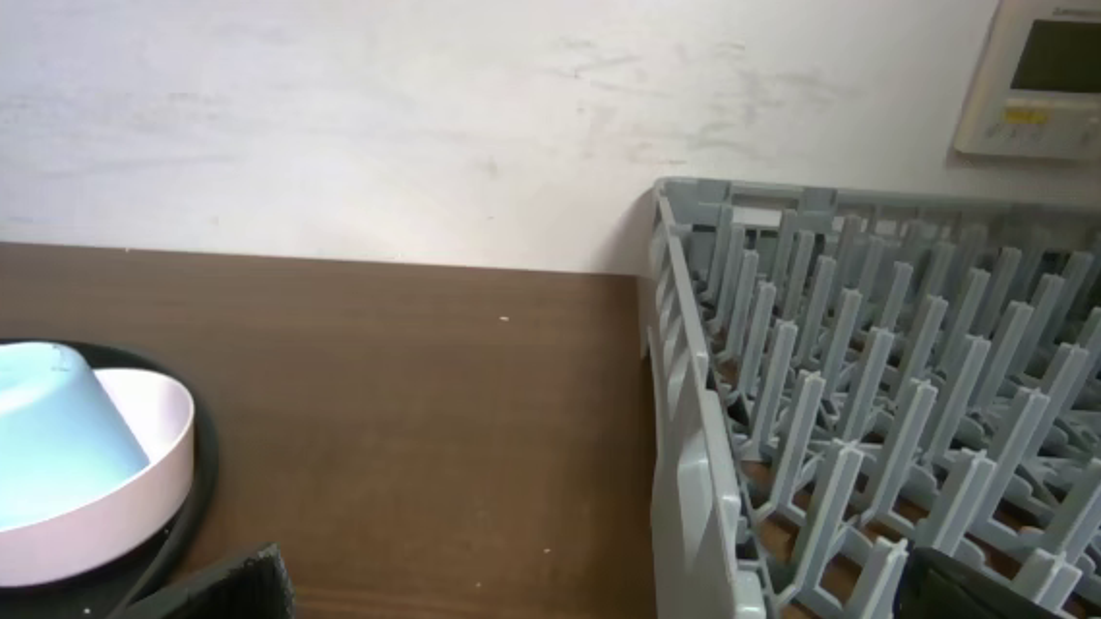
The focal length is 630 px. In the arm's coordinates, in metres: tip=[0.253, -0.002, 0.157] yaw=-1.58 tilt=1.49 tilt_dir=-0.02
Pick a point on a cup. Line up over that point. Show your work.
Cup: at (55, 445)
Spot straight below the gripper: below the picture
Gap right in the picture: about -0.221 m
Gap up in the picture: about 0.143 m
Picture right, in the arm's axes = (cos(yaw), sin(yaw)) = (cos(-1.58), sin(-1.58)) = (-0.009, -1.000)
Picture up, in the arm's axes = (-sin(yaw), cos(yaw)) = (1.000, -0.009)
Move = gap right * picture right + gap up * picture up = -0.221 * (-0.009, -1.000) + 0.143 * (1.000, -0.009) = (0.145, 0.220) m
New position = tip + move = (0.253, -0.002) + (0.145, 0.220) = (0.398, 0.218) m
Length of the move = sqrt(0.145^2 + 0.220^2) = 0.263 m
Lined up before moving (within 0.02 m)? 0.263 >= 0.02, so no
